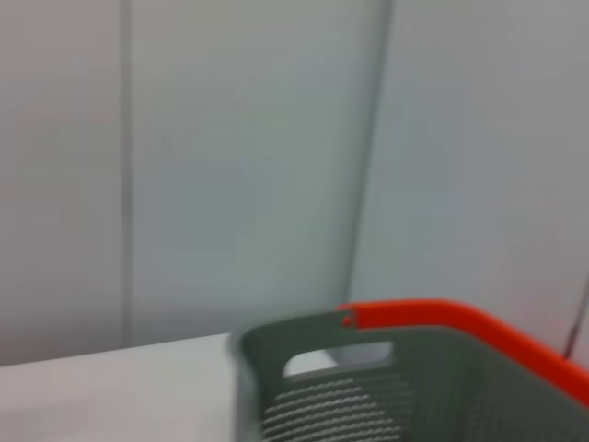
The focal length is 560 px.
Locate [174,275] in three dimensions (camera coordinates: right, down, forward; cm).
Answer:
(-17.0, 7.0, 75.4)

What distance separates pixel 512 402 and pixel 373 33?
49.4 centimetres

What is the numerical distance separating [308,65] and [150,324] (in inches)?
16.07

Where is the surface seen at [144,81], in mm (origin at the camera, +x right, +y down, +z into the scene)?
(-180, -165, 648)

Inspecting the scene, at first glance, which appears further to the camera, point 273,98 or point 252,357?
point 273,98

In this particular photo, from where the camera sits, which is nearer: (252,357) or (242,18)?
(252,357)

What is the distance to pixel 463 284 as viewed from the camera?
2.249 feet

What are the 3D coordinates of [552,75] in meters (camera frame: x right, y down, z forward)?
(0.247, -0.146, 0.552)

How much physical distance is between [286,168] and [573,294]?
0.391 m

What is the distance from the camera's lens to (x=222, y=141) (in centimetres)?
71.4

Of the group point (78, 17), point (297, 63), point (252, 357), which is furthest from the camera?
point (297, 63)

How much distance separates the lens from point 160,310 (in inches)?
30.15

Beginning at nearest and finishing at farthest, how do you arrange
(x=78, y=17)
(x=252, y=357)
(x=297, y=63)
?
1. (x=252, y=357)
2. (x=78, y=17)
3. (x=297, y=63)

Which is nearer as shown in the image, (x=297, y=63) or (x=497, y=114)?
(x=497, y=114)

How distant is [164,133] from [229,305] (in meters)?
0.270

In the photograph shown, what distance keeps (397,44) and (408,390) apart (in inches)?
18.05

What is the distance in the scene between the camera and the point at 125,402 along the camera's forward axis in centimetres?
61.8

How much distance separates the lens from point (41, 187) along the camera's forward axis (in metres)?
0.645

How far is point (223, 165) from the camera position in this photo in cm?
72.6

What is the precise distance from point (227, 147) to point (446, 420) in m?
0.412

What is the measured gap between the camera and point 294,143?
76.0 cm

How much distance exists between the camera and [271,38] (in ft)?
2.280

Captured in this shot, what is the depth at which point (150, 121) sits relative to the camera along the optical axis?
667 mm
